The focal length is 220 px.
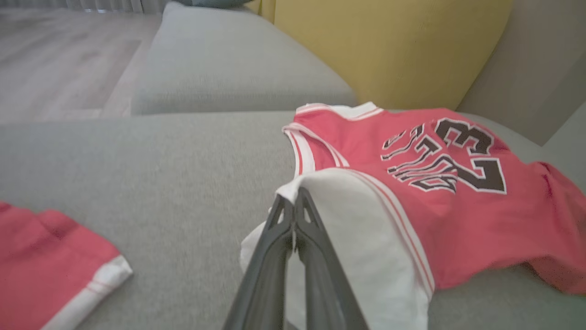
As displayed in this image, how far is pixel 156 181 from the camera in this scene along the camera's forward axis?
21.1 cm

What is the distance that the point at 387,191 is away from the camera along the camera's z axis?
0.128m

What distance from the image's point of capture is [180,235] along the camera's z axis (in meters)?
0.174

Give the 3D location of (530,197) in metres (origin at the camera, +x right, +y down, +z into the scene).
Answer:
(0.240, 0.023, 0.215)

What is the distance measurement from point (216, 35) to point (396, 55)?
1.822 ft

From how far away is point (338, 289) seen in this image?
0.200 feet

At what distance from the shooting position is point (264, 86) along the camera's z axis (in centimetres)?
52.6

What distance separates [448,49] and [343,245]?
0.631 m

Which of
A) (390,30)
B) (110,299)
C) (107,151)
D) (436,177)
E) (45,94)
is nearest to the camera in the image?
(110,299)

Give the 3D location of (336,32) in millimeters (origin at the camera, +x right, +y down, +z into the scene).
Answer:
(146, -480, 744)

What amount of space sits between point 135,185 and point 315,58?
0.738m

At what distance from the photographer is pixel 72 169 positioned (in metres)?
0.211

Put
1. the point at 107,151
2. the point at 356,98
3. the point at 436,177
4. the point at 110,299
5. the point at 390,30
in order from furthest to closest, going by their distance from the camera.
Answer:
the point at 356,98, the point at 390,30, the point at 107,151, the point at 436,177, the point at 110,299

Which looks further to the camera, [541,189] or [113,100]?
[113,100]

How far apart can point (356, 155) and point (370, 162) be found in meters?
0.020

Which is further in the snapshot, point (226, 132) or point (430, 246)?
point (226, 132)

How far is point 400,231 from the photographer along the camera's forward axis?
5.10 inches

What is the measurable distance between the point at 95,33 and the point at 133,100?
84.28 inches

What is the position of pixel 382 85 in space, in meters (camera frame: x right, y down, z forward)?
(0.240, -0.240, 0.600)

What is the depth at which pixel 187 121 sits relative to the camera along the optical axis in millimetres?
308

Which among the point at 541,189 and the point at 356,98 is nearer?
the point at 541,189

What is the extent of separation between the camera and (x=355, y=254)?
122 millimetres

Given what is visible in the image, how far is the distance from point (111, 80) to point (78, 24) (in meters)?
1.513
